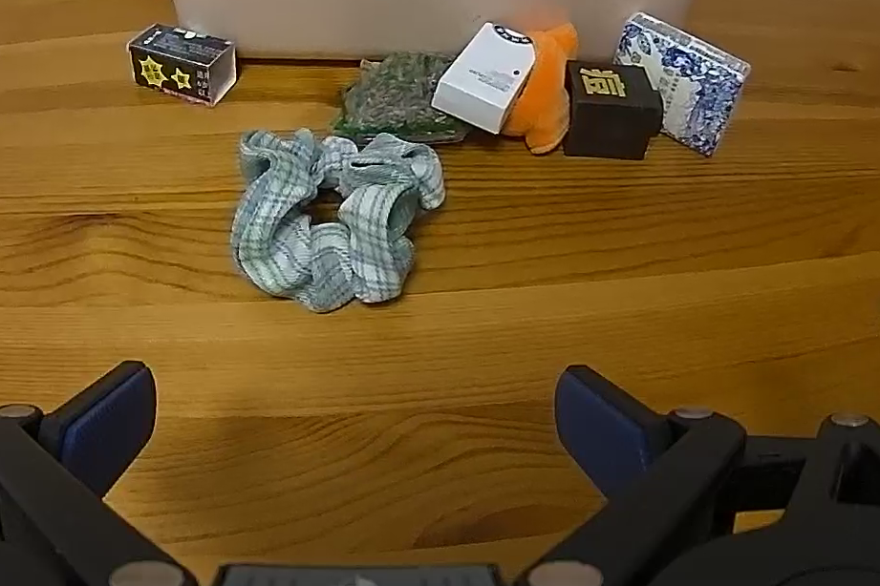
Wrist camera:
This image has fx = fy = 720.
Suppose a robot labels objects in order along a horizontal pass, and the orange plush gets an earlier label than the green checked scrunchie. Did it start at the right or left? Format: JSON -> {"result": "right"}
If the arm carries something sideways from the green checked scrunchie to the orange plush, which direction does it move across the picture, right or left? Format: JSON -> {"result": "right"}
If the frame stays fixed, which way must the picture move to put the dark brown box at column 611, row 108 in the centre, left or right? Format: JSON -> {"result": "left"}
